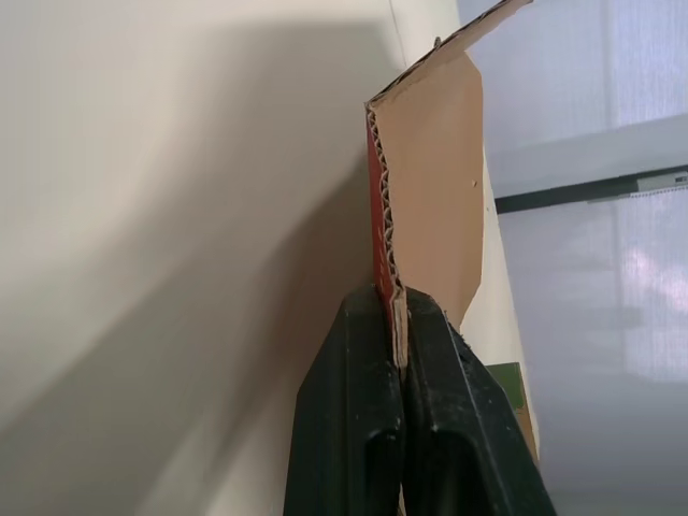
A string stretched from point column 205, row 239 to point column 411, row 497 would measure 0.07 m.
The z-distance from the camera to point column 411, row 497 is 0.06 m.
From the viewpoint of this photo, point column 63, row 260 is 0.08 m away.
Point column 284, row 232 and point column 402, row 411 are 0.09 m apart.
Between point column 284, row 232 and point column 212, row 246, the greater distance from the camera belongs to point column 284, row 232.
The depth of point column 409, row 495 is 0.06 m.
The distance between the lens and point column 205, row 239 is 0.11 m.
The camera depth at point column 402, row 411 is 0.06 m.
